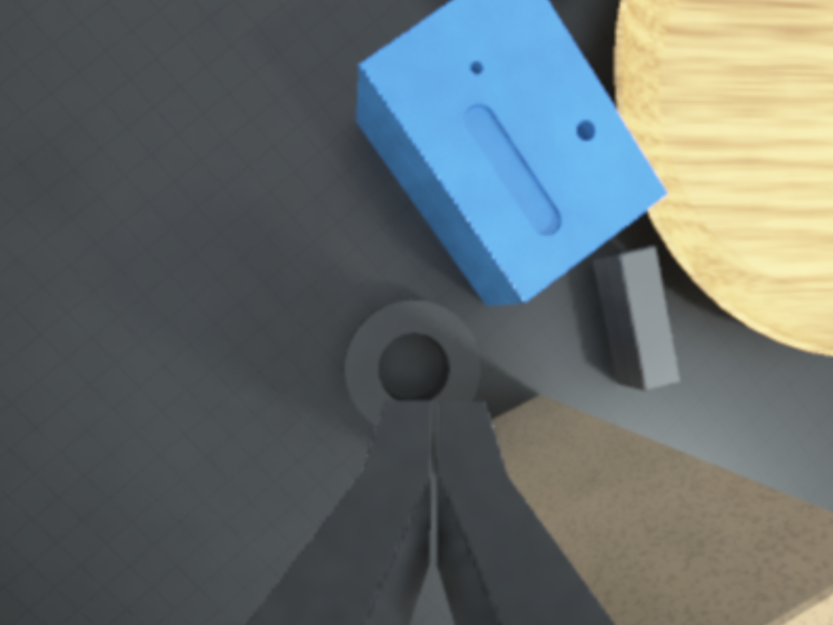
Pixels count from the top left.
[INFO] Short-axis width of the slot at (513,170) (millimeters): 12 mm
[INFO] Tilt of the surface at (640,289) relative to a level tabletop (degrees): 0°
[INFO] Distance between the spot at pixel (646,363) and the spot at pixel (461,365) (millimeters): 85 mm
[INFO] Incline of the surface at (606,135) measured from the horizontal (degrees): 1°
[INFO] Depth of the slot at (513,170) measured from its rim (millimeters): 3 mm
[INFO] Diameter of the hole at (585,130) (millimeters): 8 mm
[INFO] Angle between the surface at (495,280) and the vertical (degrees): 1°
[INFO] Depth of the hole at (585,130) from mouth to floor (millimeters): 8 mm
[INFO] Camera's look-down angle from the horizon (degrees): 83°
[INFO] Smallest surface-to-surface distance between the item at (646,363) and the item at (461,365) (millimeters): 70 mm
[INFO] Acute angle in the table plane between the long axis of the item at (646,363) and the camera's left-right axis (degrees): 77°
